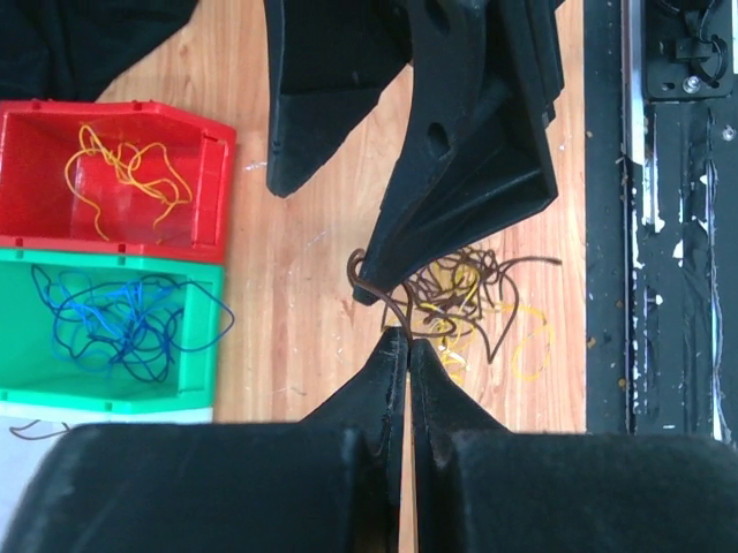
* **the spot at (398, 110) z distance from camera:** 0.445 m
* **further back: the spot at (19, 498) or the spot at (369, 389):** the spot at (19, 498)
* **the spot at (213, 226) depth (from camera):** 0.434 m
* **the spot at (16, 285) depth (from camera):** 0.439 m
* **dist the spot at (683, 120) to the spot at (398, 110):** 0.244 m
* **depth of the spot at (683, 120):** 0.397 m
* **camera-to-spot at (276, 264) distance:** 0.458 m
